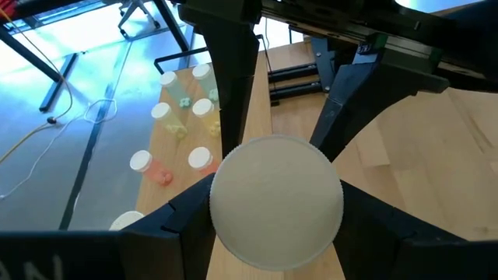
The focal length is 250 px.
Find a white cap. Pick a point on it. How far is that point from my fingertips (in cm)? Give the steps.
Where the fingertips would meet: at (274, 186), depth ≈ 11.0 cm
White cap: at (141, 160), depth ≈ 30.9 cm
Ahead = object depth − fingertip depth = 30.9 − 11.0 = 19.9 cm
Right of the fingertips ≈ -14.5 cm
Down from the fingertips ≈ 0.3 cm
Straight-line distance = √(ahead² + right² + down²) = √(19.9² + (-14.5)² + 0.3²) = 24.6 cm
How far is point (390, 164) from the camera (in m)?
0.438
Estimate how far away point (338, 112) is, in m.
0.124
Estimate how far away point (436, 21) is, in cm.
11.2
